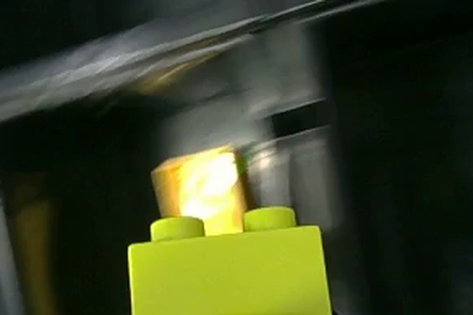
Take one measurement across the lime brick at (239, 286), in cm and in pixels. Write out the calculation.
Actual size ≈ 3.2 cm
Opposite edges: (132, 300), (327, 276)
Size in the image = √((327 - 132)² + (300 - 276)²) = 196 px
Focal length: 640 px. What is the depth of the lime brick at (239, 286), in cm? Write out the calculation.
Distance = focal length · actual size / size in the image = 640 · 3.2 / 196 = 10.4 cm
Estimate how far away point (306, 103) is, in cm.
17.9
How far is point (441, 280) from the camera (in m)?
0.248
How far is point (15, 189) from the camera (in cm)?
23.0
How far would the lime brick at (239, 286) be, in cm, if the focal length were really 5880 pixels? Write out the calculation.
Distance = focal length · actual size / size in the image = 5880 · 3.2 / 196 = 96.0 cm
